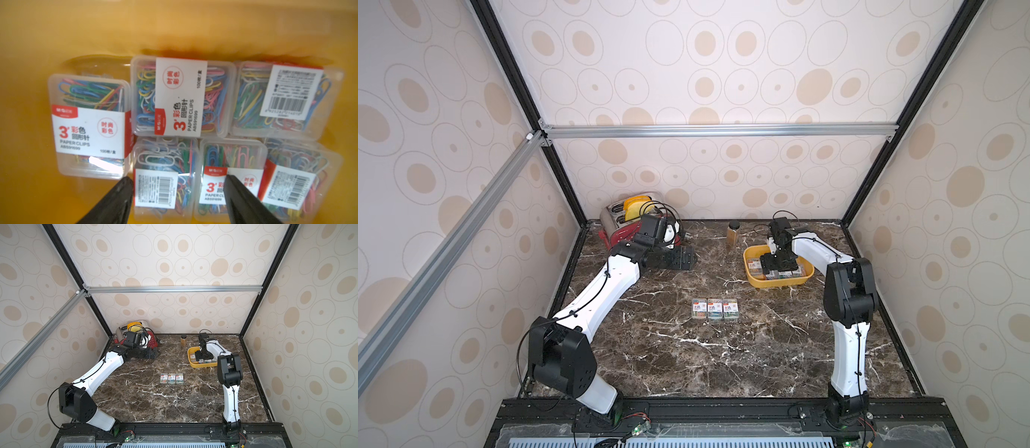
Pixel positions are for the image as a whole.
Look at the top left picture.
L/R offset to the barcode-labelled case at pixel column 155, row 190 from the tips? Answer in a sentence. The TCP must translate sideways to align with the barcode-labelled case at pixel column 155, row 190, by 0.7 in left.
